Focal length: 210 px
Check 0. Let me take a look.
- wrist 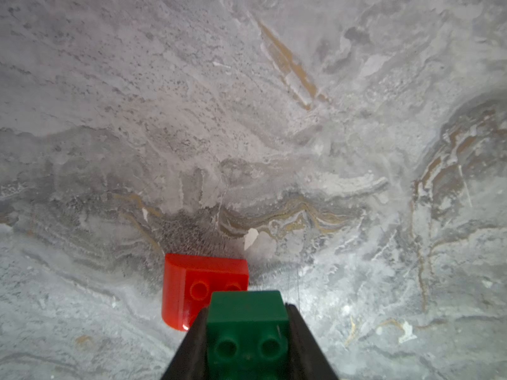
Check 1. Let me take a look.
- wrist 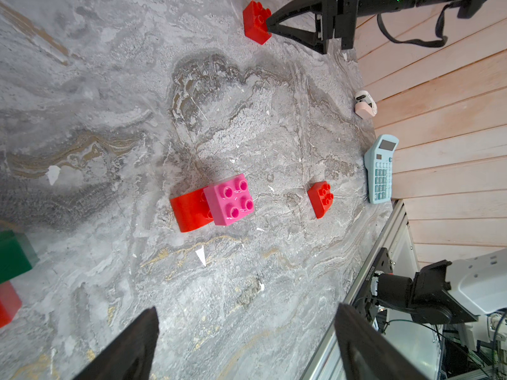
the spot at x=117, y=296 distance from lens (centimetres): 16.0
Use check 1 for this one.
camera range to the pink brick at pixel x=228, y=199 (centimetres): 17.0
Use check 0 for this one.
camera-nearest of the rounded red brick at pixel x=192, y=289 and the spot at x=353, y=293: rounded red brick at pixel x=192, y=289
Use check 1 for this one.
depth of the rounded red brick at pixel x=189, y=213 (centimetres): 18.8
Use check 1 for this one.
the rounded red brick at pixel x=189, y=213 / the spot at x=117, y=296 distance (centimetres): 7.9
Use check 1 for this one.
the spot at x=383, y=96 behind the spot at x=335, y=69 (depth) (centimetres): 14.5
